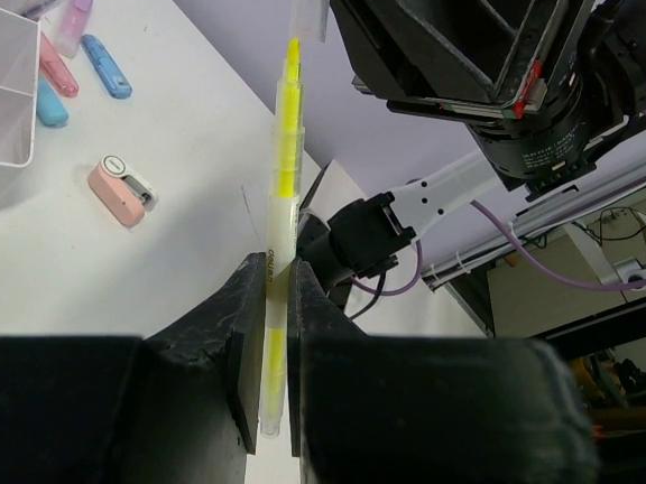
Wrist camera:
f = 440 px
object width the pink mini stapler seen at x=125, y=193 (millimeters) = 41
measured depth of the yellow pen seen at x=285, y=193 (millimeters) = 130
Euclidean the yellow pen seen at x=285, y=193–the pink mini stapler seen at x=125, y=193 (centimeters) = 32.0
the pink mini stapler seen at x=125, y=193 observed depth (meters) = 0.408
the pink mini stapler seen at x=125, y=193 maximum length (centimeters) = 6.1
